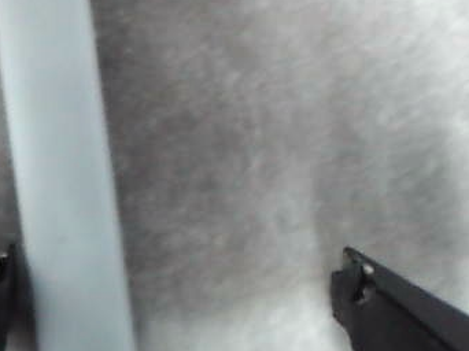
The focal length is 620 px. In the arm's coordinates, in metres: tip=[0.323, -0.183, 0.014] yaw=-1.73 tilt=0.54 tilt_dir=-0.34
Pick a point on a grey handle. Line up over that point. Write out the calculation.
Grey handle: pixel (58, 158)
Spot straight below the gripper: (175, 271)
Offset right in the picture ≈ -0.025 m
Offset up in the picture ≈ 0.023 m
Picture right, in the arm's axes = (cos(yaw), sin(yaw)) = (cos(-1.73), sin(-1.73)) = (-0.159, -0.987)
Picture up, in the arm's axes = (-sin(yaw), cos(yaw)) = (0.987, -0.159)
Move = offset right · picture right + offset up · picture up = -0.025 · (-0.159, -0.987) + 0.023 · (0.987, -0.159) = (0.027, 0.021) m
New position = tip + move = (0.323, -0.183) + (0.027, 0.021) = (0.350, -0.162) m
Length of the move = √(0.027² + 0.021²) = 0.034 m
Lined up to begin with (within 0.02 m)? 0.034 ≥ 0.02, so no
